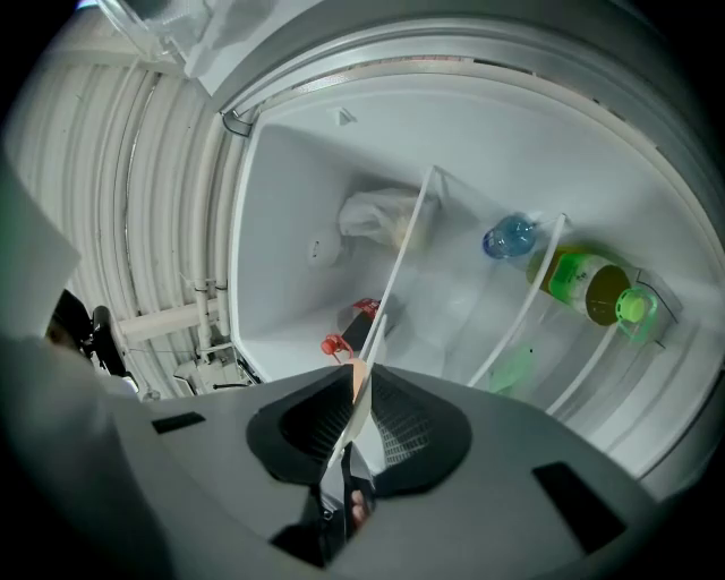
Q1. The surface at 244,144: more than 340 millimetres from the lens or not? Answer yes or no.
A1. Yes.

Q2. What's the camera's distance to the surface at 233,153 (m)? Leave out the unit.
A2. 0.80

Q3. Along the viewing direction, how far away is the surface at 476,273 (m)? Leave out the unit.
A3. 0.44

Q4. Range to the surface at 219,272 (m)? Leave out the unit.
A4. 1.10

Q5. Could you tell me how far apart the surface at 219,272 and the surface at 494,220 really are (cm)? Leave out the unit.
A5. 163

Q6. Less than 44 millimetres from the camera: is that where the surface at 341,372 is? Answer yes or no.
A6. No.

